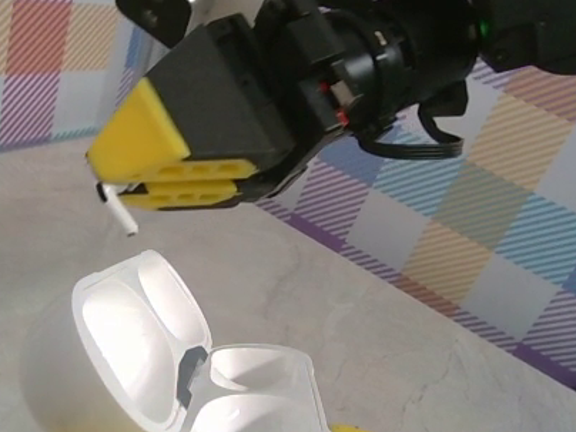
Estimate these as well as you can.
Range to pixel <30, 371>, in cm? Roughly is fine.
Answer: Around 6 cm.
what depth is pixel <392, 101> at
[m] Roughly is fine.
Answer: Around 0.27 m.
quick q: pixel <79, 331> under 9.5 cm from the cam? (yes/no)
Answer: Yes.
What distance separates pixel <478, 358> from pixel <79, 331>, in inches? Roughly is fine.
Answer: Around 25 in.
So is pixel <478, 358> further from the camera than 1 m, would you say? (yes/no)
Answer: No.
